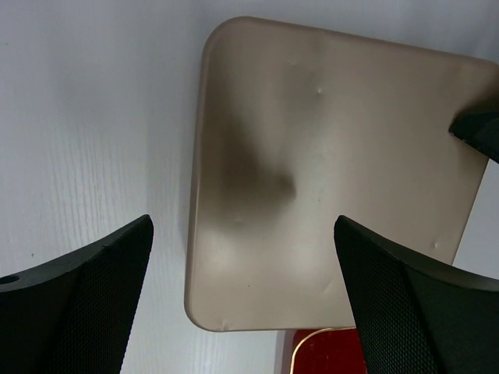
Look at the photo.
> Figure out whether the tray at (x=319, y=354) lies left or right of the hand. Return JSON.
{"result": "right"}
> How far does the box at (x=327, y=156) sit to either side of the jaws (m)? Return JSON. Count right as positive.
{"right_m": 0.047}
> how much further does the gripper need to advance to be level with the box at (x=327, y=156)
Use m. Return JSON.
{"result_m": 0.042}
